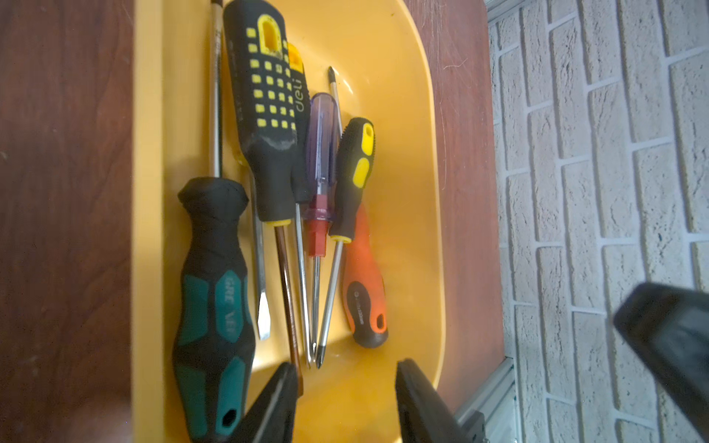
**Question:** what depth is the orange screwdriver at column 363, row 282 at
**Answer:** 17.0 centimetres

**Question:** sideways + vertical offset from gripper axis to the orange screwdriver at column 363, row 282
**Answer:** right by 0.9 centimetres, then down by 2.0 centimetres

